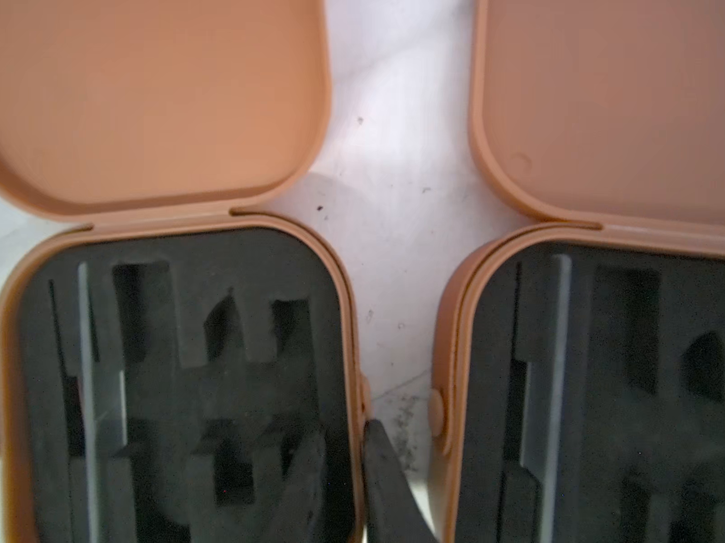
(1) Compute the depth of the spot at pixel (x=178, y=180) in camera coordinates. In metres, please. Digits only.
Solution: 0.089
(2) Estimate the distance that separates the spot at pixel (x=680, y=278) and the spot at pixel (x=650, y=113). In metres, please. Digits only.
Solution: 0.046
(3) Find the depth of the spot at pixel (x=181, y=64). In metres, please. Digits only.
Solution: 0.085
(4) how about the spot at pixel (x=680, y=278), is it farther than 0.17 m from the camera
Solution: no
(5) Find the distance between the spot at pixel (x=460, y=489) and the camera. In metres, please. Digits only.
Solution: 0.087
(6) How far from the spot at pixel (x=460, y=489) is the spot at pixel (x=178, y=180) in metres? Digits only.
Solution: 0.116
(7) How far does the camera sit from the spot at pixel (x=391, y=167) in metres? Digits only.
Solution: 0.105
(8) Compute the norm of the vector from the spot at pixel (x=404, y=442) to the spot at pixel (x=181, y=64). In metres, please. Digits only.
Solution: 0.131
